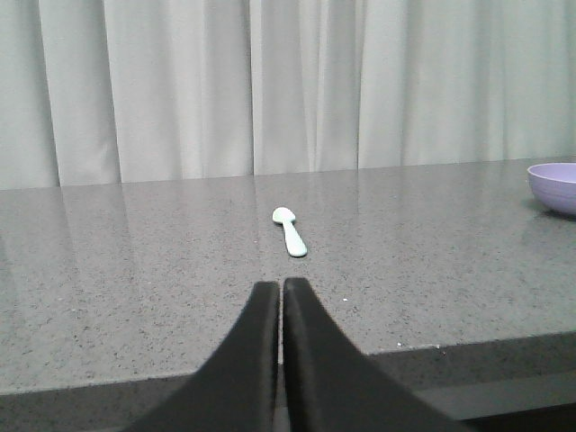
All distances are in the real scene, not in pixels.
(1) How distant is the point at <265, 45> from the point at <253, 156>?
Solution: 226mm
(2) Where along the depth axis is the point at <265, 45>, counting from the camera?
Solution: 885mm
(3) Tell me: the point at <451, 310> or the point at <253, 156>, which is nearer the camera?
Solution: The point at <451, 310>
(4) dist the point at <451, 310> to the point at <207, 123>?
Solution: 656mm
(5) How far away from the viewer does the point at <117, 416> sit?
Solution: 326mm
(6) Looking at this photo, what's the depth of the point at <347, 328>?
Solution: 373mm
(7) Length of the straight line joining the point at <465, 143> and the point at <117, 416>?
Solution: 912mm
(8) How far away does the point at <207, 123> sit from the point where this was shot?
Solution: 920mm
